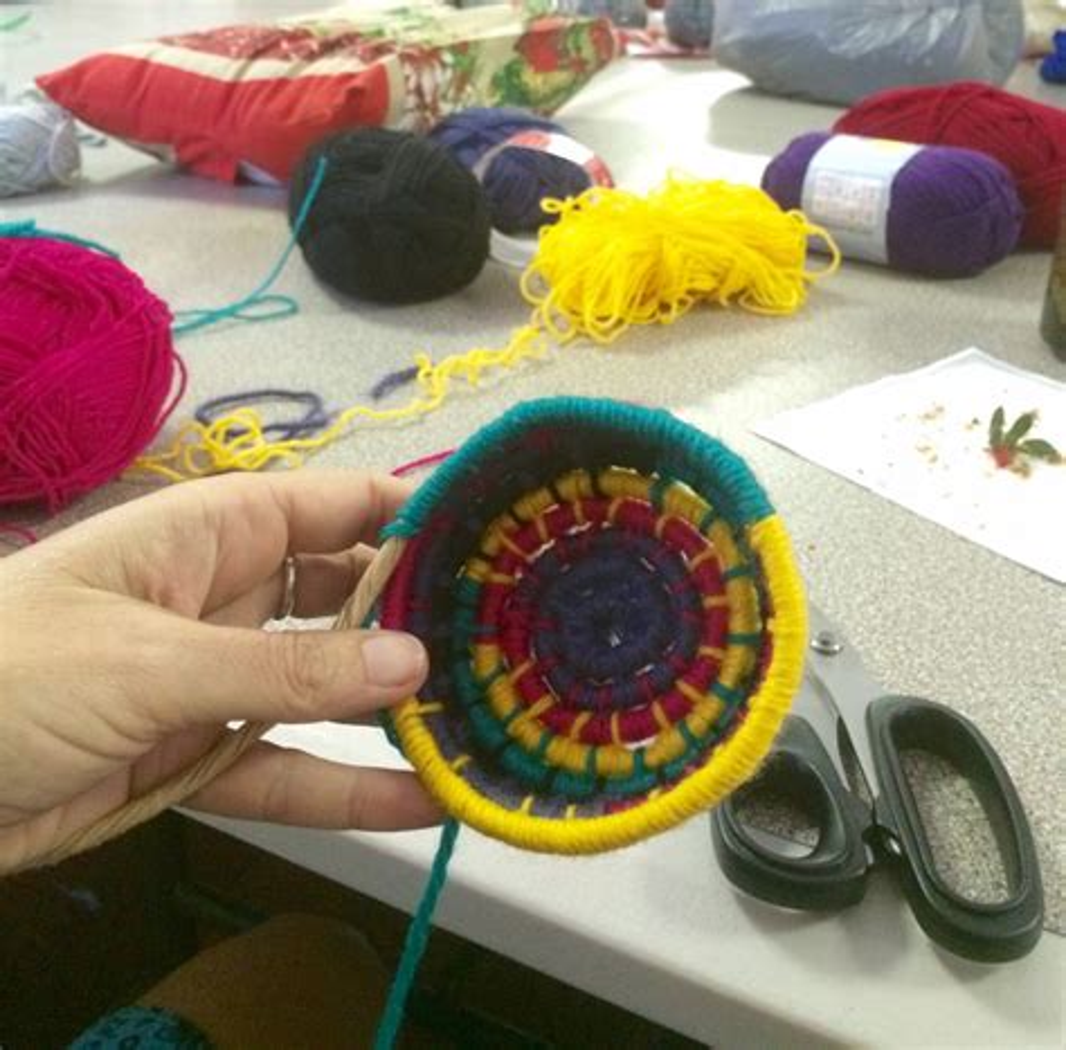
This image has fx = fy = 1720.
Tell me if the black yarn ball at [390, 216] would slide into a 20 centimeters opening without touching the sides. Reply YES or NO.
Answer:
YES
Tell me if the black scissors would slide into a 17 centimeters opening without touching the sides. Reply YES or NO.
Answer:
YES
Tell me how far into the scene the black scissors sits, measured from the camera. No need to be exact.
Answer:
Roughly 55 centimeters.
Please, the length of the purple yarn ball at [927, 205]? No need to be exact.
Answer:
Somewhere around 13 centimeters.
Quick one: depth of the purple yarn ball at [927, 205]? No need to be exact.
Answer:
It's 86 centimeters away.
